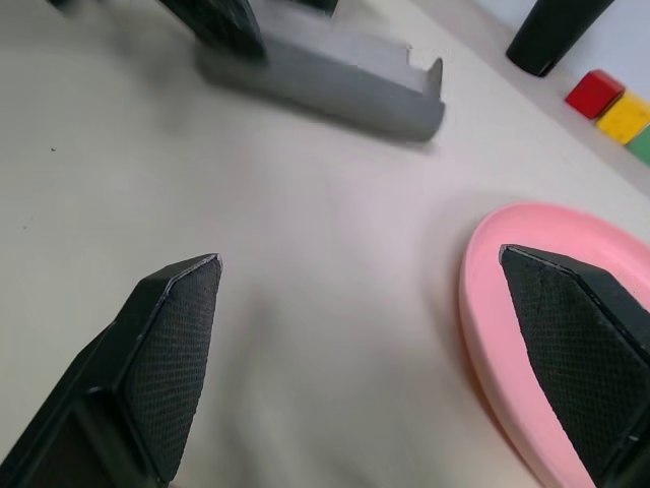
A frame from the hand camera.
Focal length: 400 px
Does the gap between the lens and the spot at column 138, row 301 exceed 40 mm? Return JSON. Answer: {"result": true}
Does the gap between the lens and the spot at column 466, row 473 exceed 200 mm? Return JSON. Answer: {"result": false}
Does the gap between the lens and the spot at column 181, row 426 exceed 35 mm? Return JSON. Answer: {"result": true}
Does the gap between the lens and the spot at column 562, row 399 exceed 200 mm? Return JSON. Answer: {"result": false}
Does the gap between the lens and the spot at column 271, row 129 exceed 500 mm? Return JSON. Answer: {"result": false}
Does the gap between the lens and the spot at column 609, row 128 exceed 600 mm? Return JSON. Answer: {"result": false}
